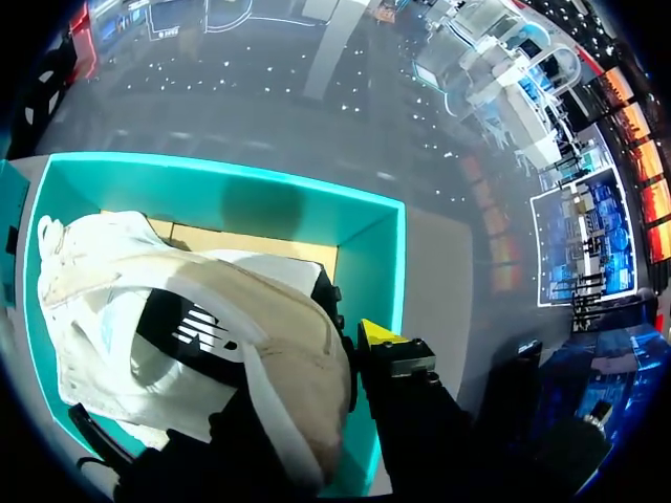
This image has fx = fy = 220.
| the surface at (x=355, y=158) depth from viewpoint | 0.33 meters |
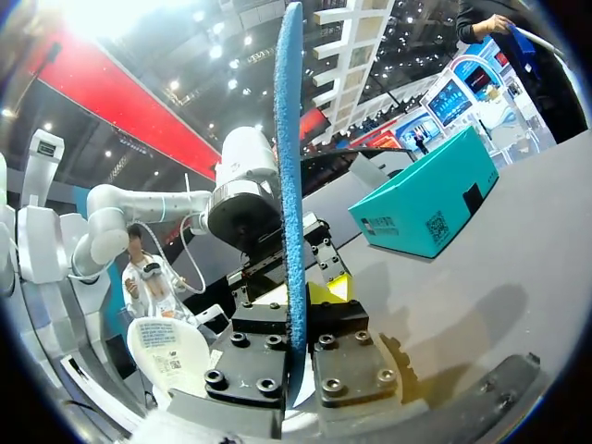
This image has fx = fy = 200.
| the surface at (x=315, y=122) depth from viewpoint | 6.84 meters |
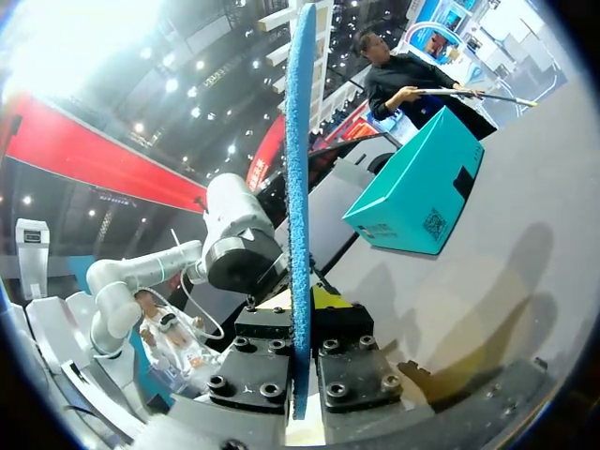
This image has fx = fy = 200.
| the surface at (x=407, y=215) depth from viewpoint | 0.29 meters |
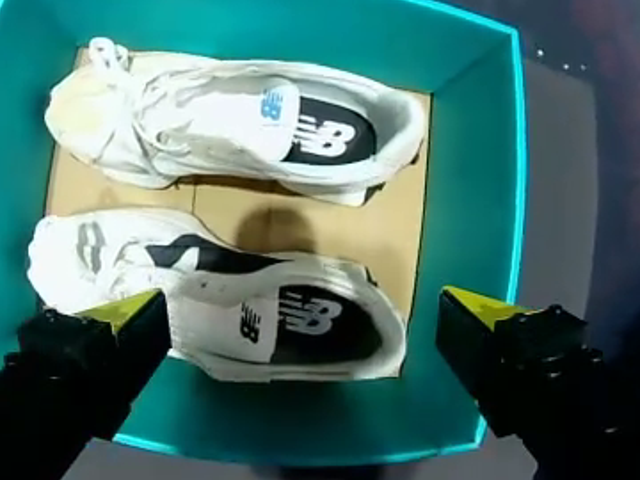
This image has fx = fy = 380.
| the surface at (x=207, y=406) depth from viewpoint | 0.25 meters |
